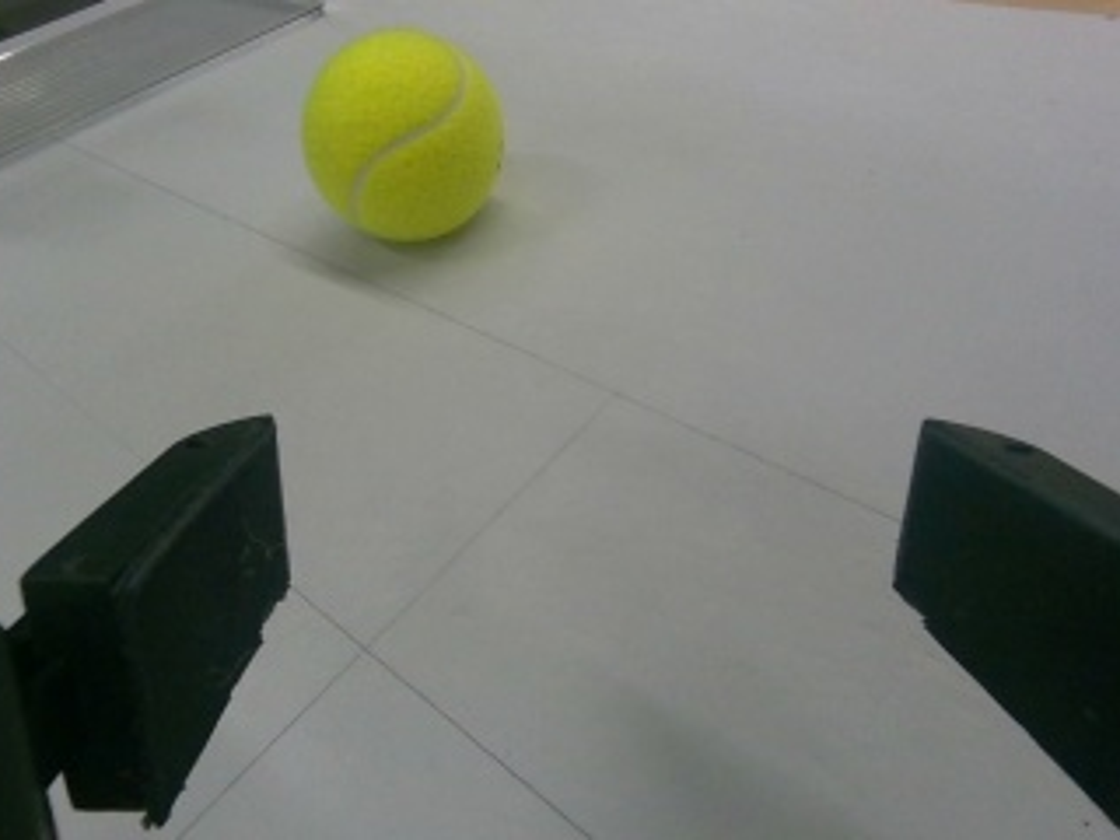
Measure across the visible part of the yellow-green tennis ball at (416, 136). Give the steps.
Real size ≈ 6.2 cm
Opposite edges: (306, 136), (502, 136)
Apparent size = 502 - 306 = 196 px
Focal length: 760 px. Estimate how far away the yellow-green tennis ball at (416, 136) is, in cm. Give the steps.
Distance from the camera = focal length × real size / apparent size = 760 × 6.2 / 196 = 24.0 cm
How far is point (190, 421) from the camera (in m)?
0.223
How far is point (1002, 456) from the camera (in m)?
0.082
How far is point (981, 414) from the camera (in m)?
0.188
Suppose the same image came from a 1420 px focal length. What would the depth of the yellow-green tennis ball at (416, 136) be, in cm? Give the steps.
Distance from the camera = focal length × real size / apparent size = 1420 × 6.2 / 196 = 44.9 cm
